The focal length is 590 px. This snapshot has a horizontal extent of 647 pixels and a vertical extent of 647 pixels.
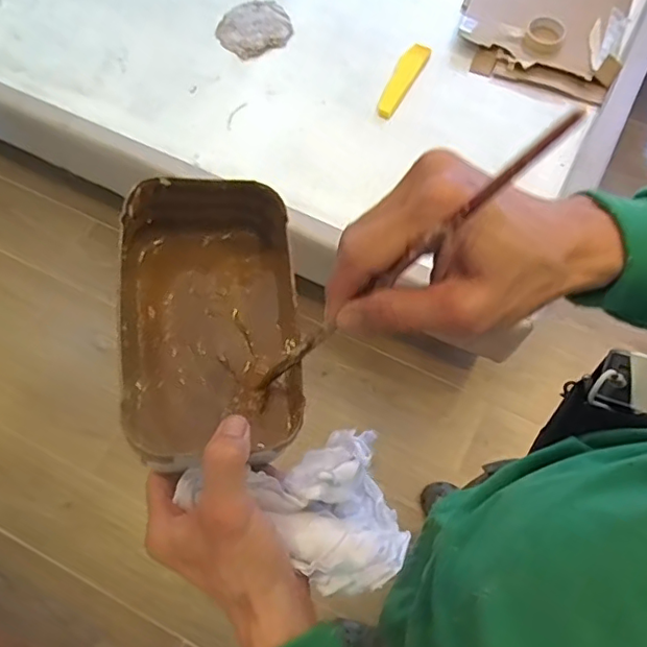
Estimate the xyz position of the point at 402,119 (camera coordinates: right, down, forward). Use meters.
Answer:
(0.183, -0.469, 1.374)

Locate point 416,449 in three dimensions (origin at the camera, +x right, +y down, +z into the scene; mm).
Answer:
(231, 311, 1429)

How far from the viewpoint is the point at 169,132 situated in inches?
51.51

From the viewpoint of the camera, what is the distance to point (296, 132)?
1.35 metres

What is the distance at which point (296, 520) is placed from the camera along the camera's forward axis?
0.35 meters

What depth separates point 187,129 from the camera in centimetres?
131.8

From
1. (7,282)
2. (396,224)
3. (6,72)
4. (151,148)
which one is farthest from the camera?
(7,282)

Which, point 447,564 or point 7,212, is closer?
point 447,564

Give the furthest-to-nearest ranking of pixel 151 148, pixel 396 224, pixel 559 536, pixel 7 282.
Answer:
pixel 7 282, pixel 151 148, pixel 559 536, pixel 396 224

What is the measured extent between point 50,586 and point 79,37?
4.335 ft

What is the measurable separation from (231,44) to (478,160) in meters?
0.65

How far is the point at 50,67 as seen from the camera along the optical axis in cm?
143.8

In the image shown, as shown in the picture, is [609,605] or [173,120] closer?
[609,605]

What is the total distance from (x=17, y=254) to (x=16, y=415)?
443mm

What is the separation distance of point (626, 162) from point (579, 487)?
1712mm

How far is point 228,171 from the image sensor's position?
126.9cm

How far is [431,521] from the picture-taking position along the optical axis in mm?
528

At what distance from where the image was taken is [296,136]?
134.9 cm

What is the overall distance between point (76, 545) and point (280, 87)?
3.856ft

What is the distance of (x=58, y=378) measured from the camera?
1519 millimetres

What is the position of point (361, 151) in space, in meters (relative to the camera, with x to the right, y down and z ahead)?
(0.087, -0.389, 1.352)

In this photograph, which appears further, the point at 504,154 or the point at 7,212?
the point at 7,212

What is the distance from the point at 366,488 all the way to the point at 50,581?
3.922 ft
